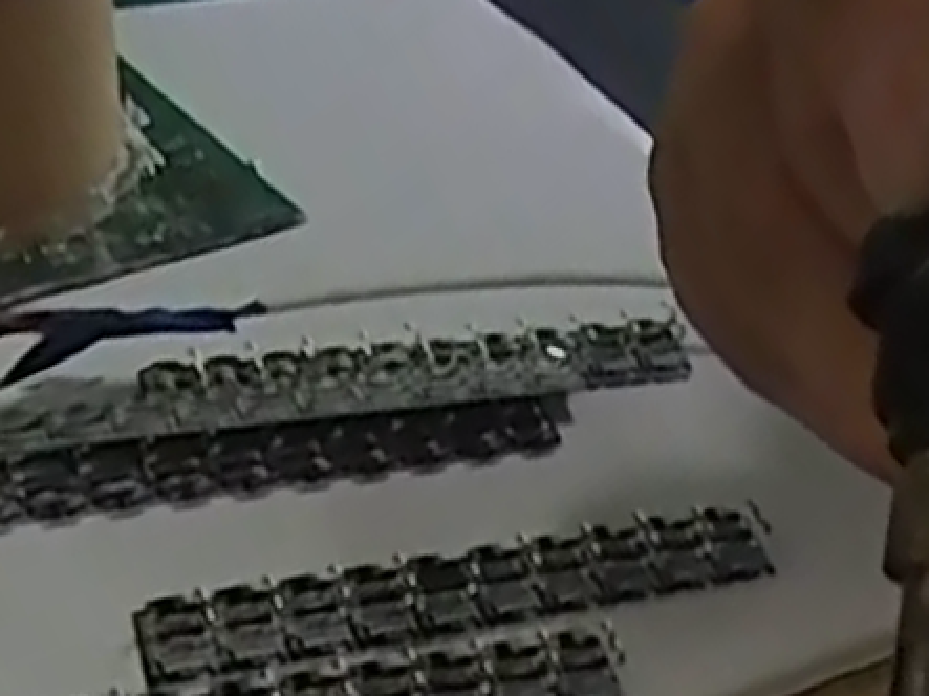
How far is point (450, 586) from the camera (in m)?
0.26
